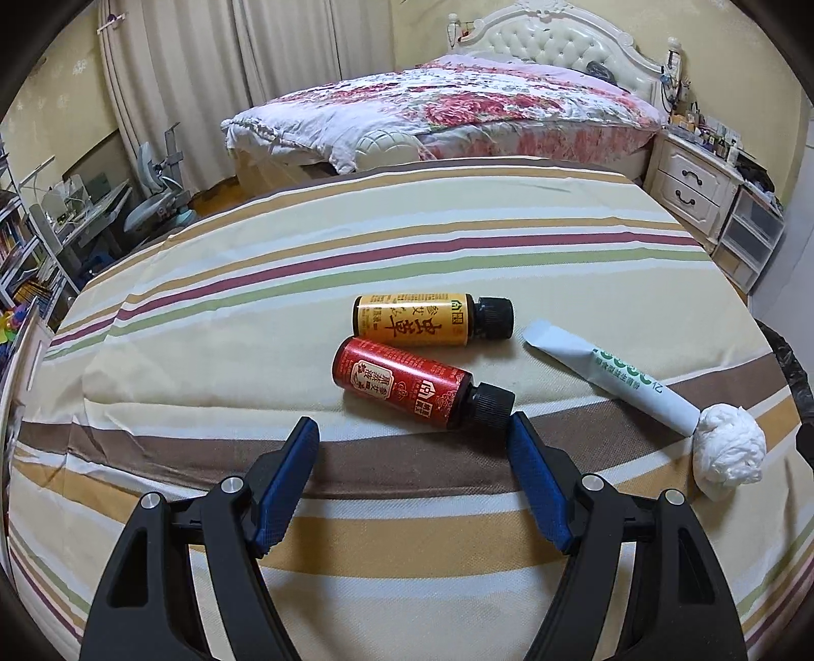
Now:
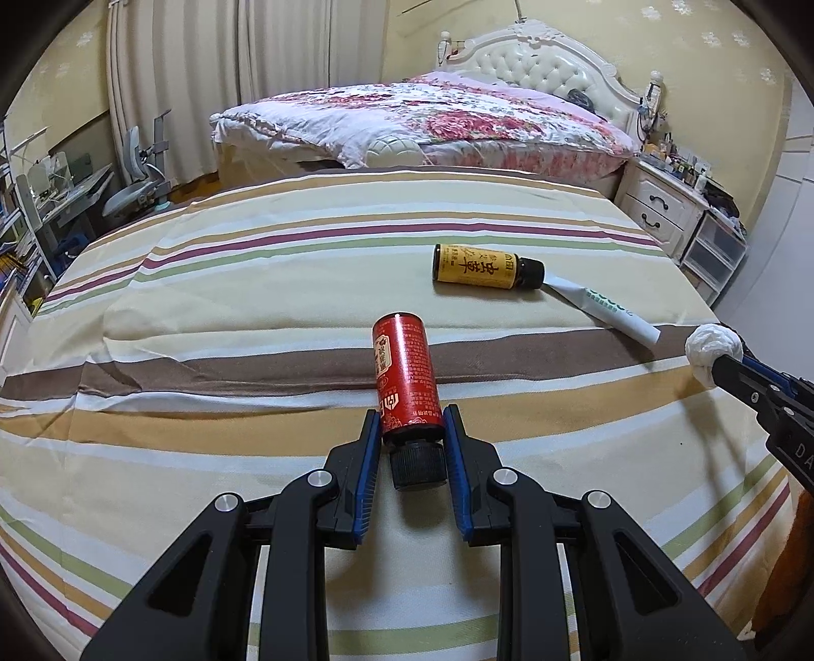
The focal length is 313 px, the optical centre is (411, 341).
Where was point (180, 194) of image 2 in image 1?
[201, 201]
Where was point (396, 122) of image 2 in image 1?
[389, 113]
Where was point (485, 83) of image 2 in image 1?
[500, 62]
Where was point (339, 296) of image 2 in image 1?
[267, 366]
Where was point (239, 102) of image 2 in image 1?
[250, 105]
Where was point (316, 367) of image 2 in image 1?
[234, 461]
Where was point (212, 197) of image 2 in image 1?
[185, 229]
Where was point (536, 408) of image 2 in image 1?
[484, 536]
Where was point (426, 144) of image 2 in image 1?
[425, 134]
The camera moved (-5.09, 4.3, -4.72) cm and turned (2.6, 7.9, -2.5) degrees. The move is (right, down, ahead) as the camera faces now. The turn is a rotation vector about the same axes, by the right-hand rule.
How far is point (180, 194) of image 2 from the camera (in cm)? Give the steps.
In image 1: (201, 201)
Lens distortion: too large to triangulate
Estimated depth ≈ 185.2 cm
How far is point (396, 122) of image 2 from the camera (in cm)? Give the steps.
In image 1: (389, 113)
Lens distortion: too large to triangulate
Estimated depth ≈ 48.7 cm
